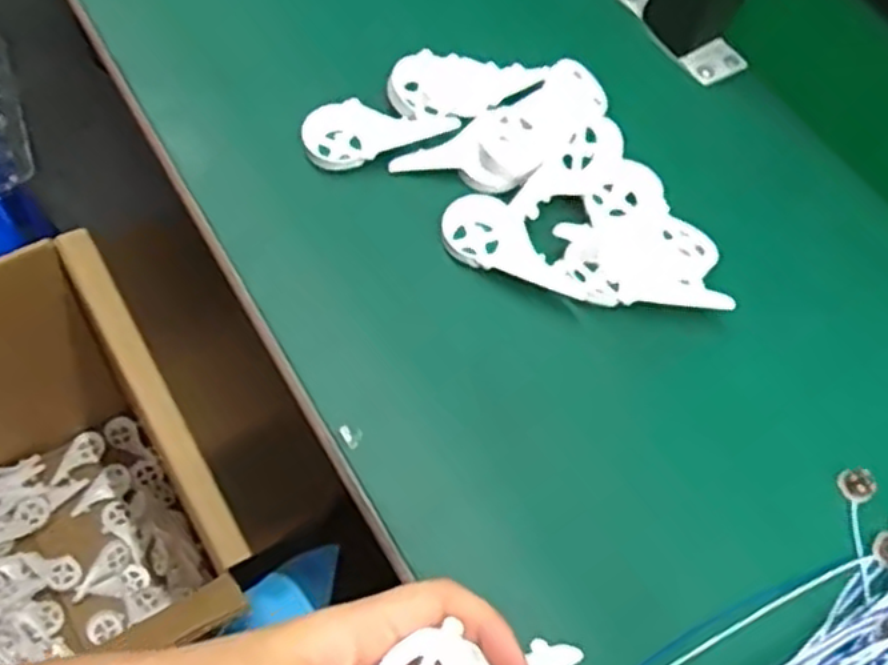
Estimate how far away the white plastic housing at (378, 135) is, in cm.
53.4
